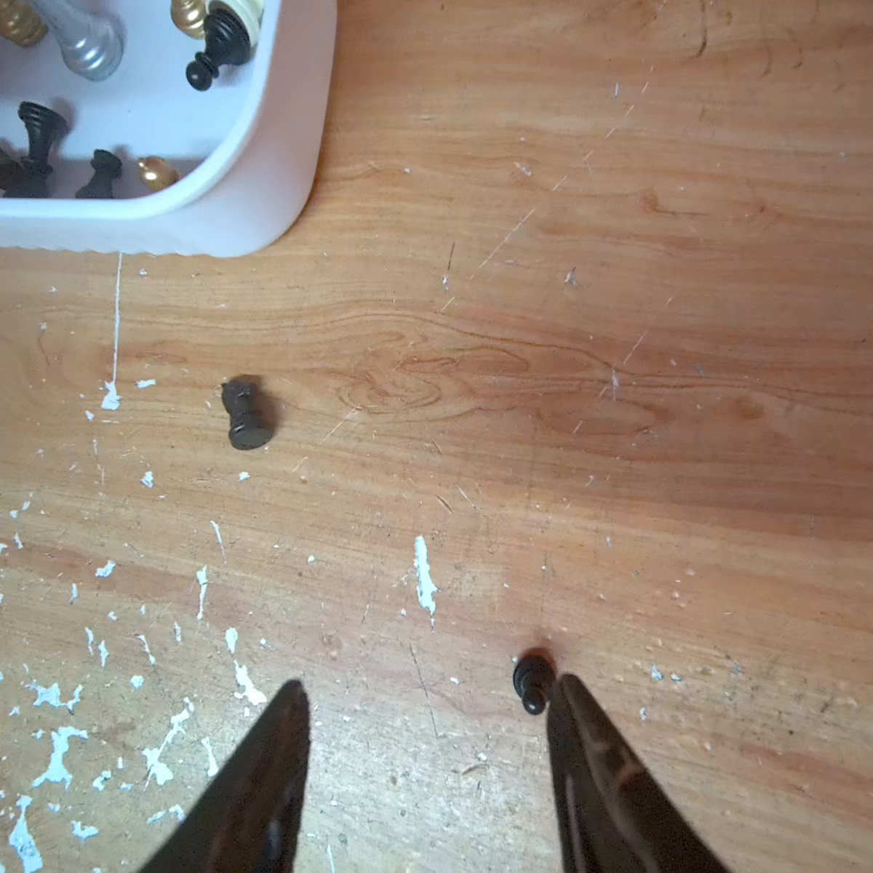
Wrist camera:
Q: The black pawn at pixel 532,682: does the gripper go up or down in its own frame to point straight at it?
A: Move down.
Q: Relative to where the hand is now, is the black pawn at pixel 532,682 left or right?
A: Confirmed: right.
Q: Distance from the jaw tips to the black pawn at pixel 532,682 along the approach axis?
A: About 58 millimetres.
